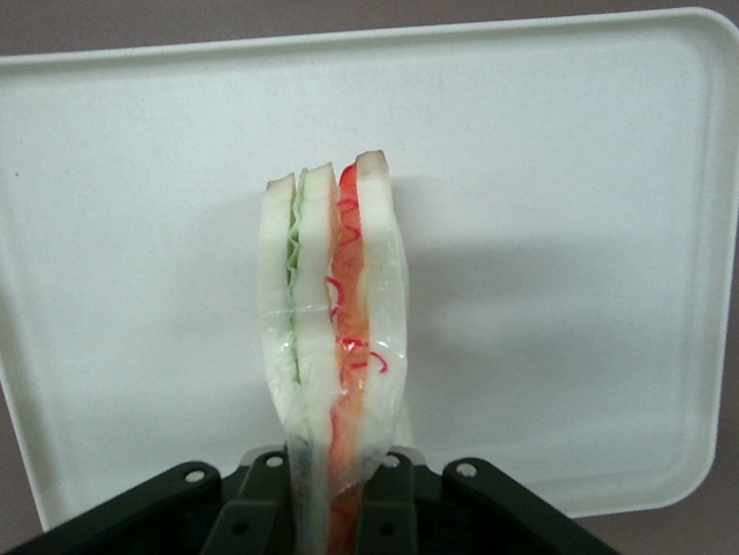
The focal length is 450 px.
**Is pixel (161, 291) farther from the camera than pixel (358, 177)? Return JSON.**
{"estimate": true}

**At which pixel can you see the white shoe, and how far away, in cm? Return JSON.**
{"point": null, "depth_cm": null}

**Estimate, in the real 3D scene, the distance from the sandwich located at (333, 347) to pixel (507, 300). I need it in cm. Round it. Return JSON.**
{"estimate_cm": 14}

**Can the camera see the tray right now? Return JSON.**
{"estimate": true}

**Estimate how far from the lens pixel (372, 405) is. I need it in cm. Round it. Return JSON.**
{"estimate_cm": 12}

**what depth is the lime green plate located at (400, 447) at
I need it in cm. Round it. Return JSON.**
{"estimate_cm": null}

